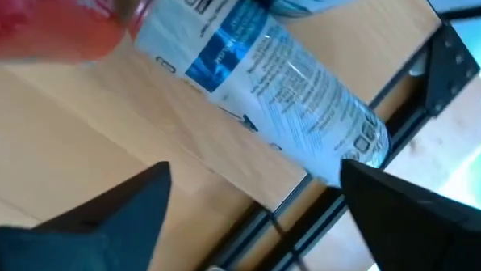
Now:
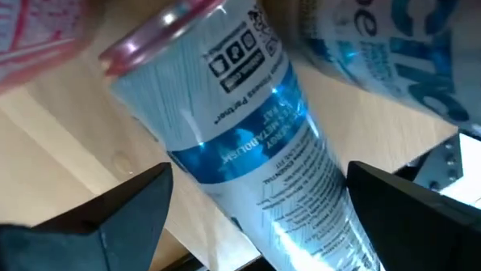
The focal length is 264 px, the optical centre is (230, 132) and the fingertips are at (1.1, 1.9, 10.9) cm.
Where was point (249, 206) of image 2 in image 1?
[247, 96]
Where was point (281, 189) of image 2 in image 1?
[263, 75]
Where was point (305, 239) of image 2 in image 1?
[300, 115]
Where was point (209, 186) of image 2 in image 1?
[216, 91]
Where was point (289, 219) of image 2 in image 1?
[280, 100]
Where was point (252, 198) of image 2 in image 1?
[245, 88]
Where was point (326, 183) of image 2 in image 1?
[299, 65]
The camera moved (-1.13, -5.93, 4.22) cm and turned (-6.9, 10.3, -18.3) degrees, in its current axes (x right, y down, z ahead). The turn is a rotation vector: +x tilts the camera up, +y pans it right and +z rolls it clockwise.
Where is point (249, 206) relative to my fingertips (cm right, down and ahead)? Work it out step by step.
In image 1: (247, 96)
Lens distortion: small
With the camera's turn undone = (247, 96) rotated by (6.9, -10.3, 18.3) degrees = (216, 63)
Shift in y = 63 - 206 = -143 px
Pixels from centre = 63 - 132 = -69 px
Depth = (focal length × move down - pixels from centre × move ahead) / shift = (264 × (-5.93) - (-69) × 4.22) / (-143) = (-1565.52 - (-291.18)) / (-143) = -1274.34 / (-143) = 8.9 cm
Right of the camera = (x - centre x) × depth / focal length = (249 - 230) × 8.9 / 264 = 0.6 cm
Down from the camera = (y - centre y) × depth / focal length = (206 - 132) × 8.9 / 264 = 2.5 cm
Offset = (right, down, depth) - fingertips = (0.6, 2.5, 8.9) - (1.1, 1.9, 10.9) = (-0.5, 0.6, -2.0) cm
If I closed now, would that point be between the fingertips? yes
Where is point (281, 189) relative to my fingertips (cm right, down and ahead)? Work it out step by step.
In image 1: (263, 75)
Lens distortion: small
With the camera's turn undone = (263, 75) rotated by (6.9, -10.3, 18.3) degrees = (238, 48)
Shift in y = 48 - 189 = -141 px
Pixels from centre = 48 - 132 = -84 px
Depth = (focal length × move down - pixels from centre × move ahead) / shift = (264 × (-5.93) - (-84) × 4.22) / (-141) = (-1565.52 - (-354.48)) / (-141) = -1211.04 / (-141) = 8.6 cm
Right of the camera = (x - centre x) × depth / focal length = (281 - 230) × 8.6 / 264 = 1.7 cm
Down from the camera = (y - centre y) × depth / focal length = (189 - 132) × 8.6 / 264 = 1.9 cm
Offset = (right, down, depth) - fingertips = (1.7, 1.9, 8.6) - (1.1, 1.9, 10.9) = (0.6, 0.0, -2.3) cm
If I closed now, would that point be between the fingertips? yes
